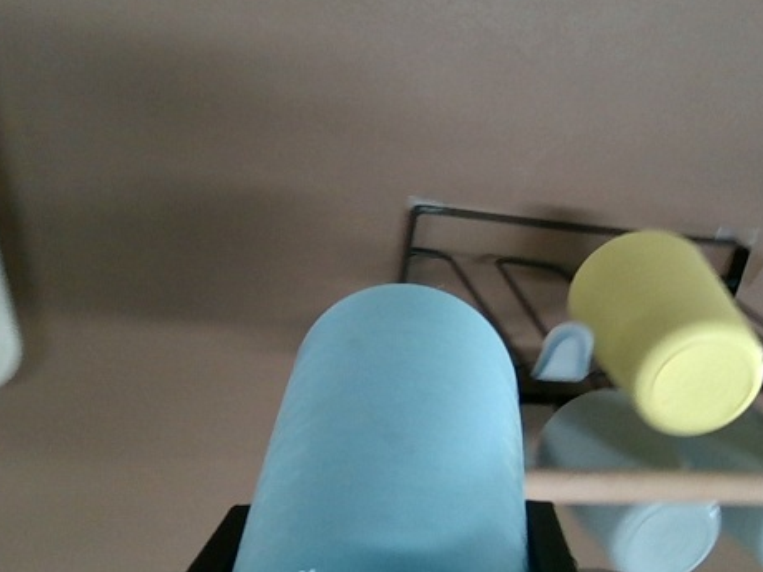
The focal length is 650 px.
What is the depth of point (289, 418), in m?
0.144
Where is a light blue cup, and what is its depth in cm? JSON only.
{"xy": [380, 566], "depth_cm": 10.3}
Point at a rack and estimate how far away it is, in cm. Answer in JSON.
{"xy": [513, 264], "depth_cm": 41.3}
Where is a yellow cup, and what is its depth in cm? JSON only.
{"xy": [679, 345], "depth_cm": 26.4}
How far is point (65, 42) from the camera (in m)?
0.318
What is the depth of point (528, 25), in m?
0.355
